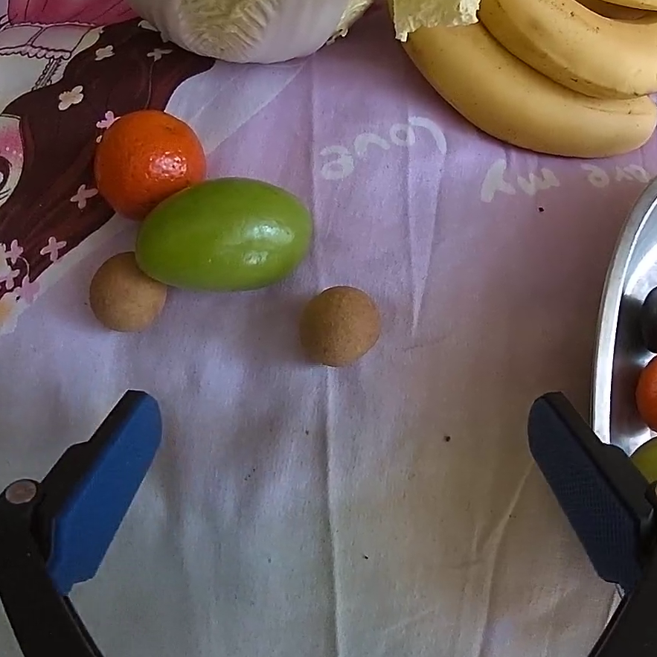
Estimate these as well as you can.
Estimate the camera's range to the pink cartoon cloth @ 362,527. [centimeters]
about 13.3 cm
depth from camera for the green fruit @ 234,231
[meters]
about 0.130 m
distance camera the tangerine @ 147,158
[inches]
about 5.4 in
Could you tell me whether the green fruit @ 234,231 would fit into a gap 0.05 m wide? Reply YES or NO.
YES
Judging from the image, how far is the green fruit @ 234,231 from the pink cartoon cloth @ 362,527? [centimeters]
about 10.3 cm
